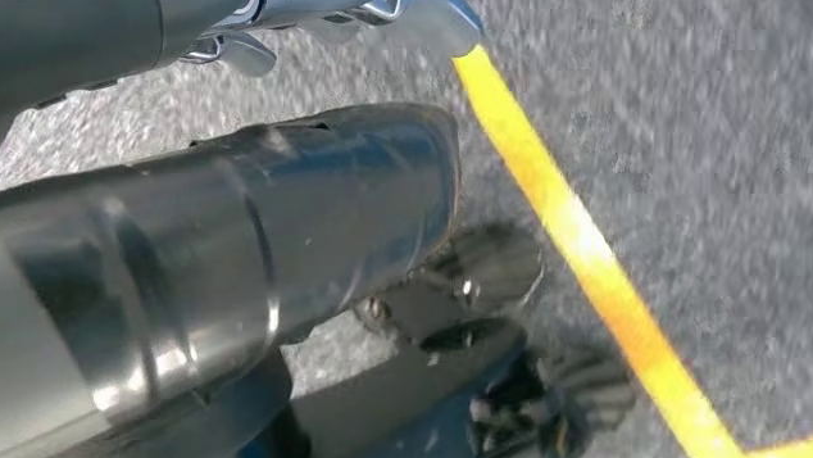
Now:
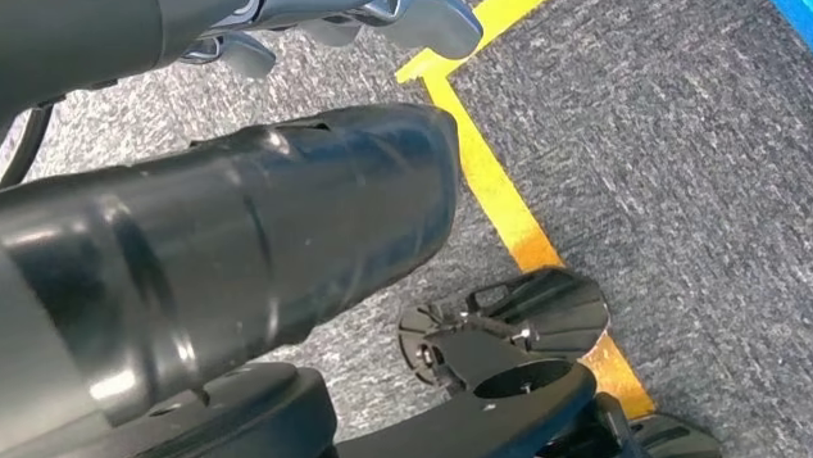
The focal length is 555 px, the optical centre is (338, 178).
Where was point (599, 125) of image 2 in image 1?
[613, 49]
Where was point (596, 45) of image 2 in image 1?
out of view
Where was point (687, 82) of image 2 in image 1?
[704, 7]
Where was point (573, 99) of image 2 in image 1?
[588, 24]
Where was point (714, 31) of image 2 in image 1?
out of view
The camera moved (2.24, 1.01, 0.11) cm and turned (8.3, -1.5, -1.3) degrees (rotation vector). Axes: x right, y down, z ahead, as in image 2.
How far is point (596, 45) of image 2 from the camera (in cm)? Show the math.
Match in image 1: out of view, so can't triangulate
Estimated depth ≈ 41.3 cm
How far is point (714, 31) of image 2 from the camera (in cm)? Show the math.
Match in image 1: out of view, so can't triangulate
Estimated depth ≈ 38.1 cm
